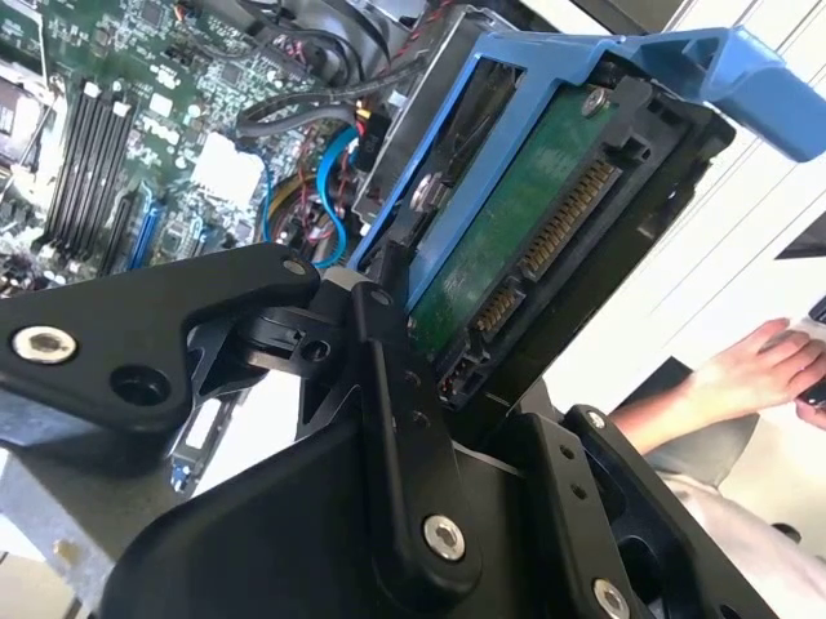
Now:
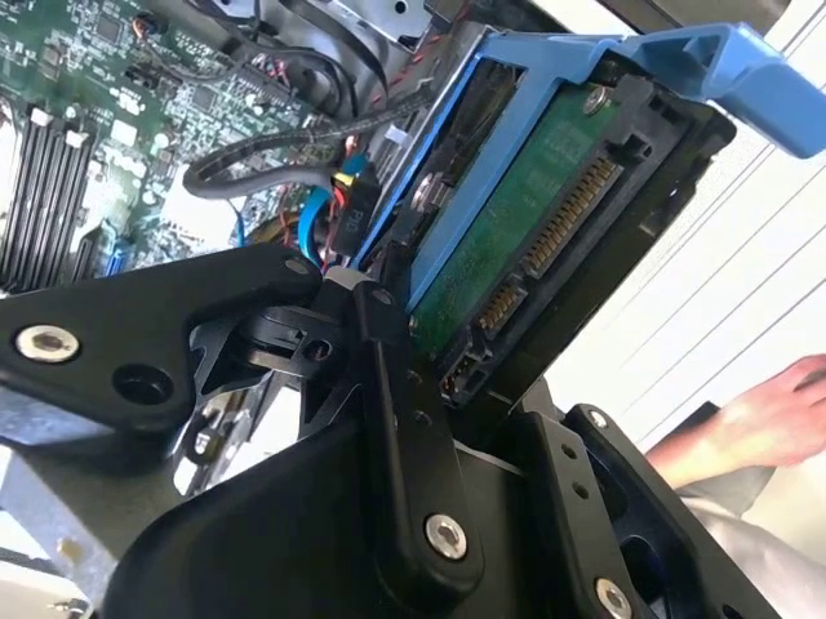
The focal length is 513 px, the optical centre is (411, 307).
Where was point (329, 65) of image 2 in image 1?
[339, 44]
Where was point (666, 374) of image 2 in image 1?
[638, 329]
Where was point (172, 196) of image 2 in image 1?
[201, 161]
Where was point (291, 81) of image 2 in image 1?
[306, 59]
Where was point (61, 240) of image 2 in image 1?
[102, 201]
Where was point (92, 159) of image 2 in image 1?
[132, 128]
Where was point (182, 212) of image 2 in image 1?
[209, 175]
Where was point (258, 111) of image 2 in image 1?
[278, 85]
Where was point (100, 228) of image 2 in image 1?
[136, 191]
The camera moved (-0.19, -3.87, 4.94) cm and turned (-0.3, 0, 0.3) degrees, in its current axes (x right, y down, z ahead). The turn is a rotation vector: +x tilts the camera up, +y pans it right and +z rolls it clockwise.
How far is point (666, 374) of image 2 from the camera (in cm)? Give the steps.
In image 1: (638, 329)
Lens distortion: small
Corrected for the turn = (638, 329) rotated by (0.3, 0, -0.3) degrees = (638, 325)
Shift in y = 325 - 374 = -49 px
Pixels from centre = 325 - 307 = 18 px
Depth = (focal length × move down - pixels from centre × move ahead) / shift = (513 × (-3.87) - 18 × 4.94) / (-49) = (-1985.31 - 88.92) / (-49) = -2074.23 / (-49) = 42.3 cm
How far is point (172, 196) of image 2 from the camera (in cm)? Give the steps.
In image 1: (201, 161)
Lens distortion: small
Corrected for the turn = (201, 161) rotated by (0.3, 0, -0.3) degrees = (200, 159)
Shift in y = 159 - 196 = -37 px
Pixels from centre = 159 - 307 = -148 px
Depth = (focal length × move down - pixels from centre × move ahead) / shift = (513 × (-3.87) - (-148) × 4.94) / (-37) = (-1985.31 - (-731.12)) / (-37) = -1254.19 / (-37) = 33.9 cm
